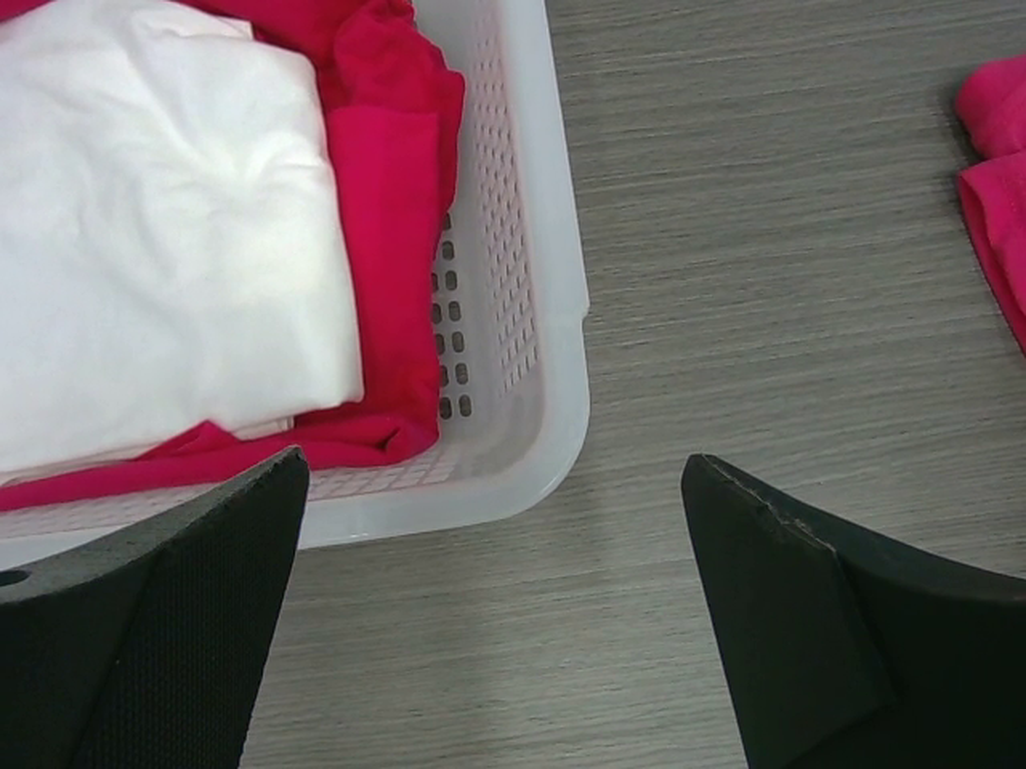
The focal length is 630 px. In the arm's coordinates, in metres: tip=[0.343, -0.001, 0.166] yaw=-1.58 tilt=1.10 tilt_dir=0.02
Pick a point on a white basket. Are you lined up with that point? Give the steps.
White basket: pixel (510, 297)
Spot straight below the gripper: (509, 480)
Error right in the picture ≈ -0.002 m
Error up in the picture ≈ 0.074 m
Picture right, in the arm's axes = (cos(yaw), sin(yaw)) = (cos(-1.58), sin(-1.58)) = (-0.009, -1.000)
Picture up, in the arm's axes = (-sin(yaw), cos(yaw)) = (1.000, -0.009)
Move = error right * picture right + error up * picture up = -0.002 * (-0.009, -1.000) + 0.074 * (1.000, -0.009) = (0.074, 0.001) m
Goal = tip + move = (0.343, -0.001) + (0.074, 0.001) = (0.417, 0.000) m
Length of the move = sqrt(0.074^2 + 0.001^2) = 0.074 m
Lined up (within 0.02 m)? 0.074 >= 0.02, so no
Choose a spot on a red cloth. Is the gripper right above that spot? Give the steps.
Red cloth: pixel (390, 92)
Spot straight below the gripper: (509, 480)
Error right in the picture ≈ -0.055 m
Error up in the picture ≈ 0.176 m
Picture right, in the arm's axes = (cos(yaw), sin(yaw)) = (cos(-1.58), sin(-1.58)) = (-0.009, -1.000)
Picture up, in the arm's axes = (-sin(yaw), cos(yaw)) = (1.000, -0.009)
Move = error right * picture right + error up * picture up = -0.055 * (-0.009, -1.000) + 0.176 * (1.000, -0.009) = (0.176, 0.053) m
Goal = tip + move = (0.343, -0.001) + (0.176, 0.053) = (0.519, 0.052) m
Length of the move = sqrt(0.176^2 + 0.053^2) = 0.184 m
Lined up (within 0.02 m)? 0.184 >= 0.02, so no
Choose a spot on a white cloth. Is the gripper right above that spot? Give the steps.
White cloth: pixel (177, 287)
Spot straight below the gripper: (509, 480)
Error right in the picture ≈ -0.137 m
Error up in the picture ≈ 0.082 m
Picture right, in the arm's axes = (cos(yaw), sin(yaw)) = (cos(-1.58), sin(-1.58)) = (-0.009, -1.000)
Picture up, in the arm's axes = (-sin(yaw), cos(yaw)) = (1.000, -0.009)
Move = error right * picture right + error up * picture up = -0.137 * (-0.009, -1.000) + 0.082 * (1.000, -0.009) = (0.083, 0.136) m
Goal = tip + move = (0.343, -0.001) + (0.083, 0.136) = (0.426, 0.135) m
Length of the move = sqrt(0.083^2 + 0.136^2) = 0.159 m
Lined up (within 0.02 m)? 0.159 >= 0.02, so no
